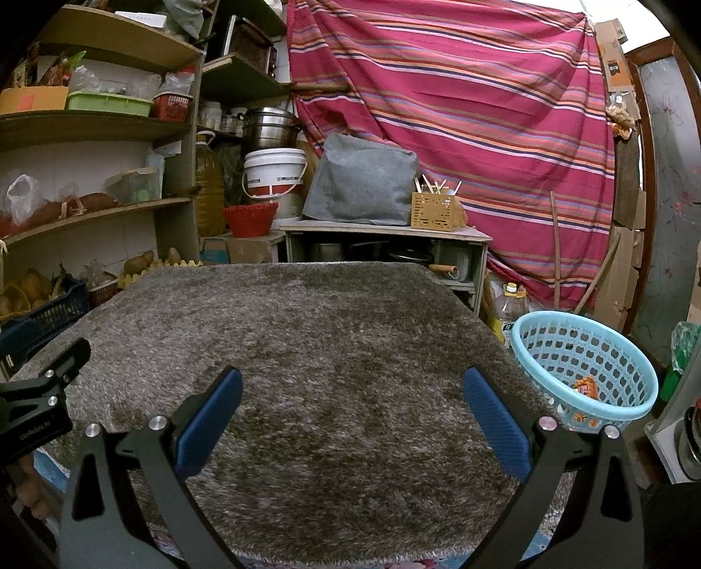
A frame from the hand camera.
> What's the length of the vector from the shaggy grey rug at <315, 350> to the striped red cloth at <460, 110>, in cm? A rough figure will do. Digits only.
133
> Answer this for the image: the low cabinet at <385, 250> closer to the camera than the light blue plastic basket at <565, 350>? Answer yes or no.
no
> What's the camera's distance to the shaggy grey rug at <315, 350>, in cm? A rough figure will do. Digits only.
31
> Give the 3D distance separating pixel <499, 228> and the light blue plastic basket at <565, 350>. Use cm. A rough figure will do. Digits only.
100
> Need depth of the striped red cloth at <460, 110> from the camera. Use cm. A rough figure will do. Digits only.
104
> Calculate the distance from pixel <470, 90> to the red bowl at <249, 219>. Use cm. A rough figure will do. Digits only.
120
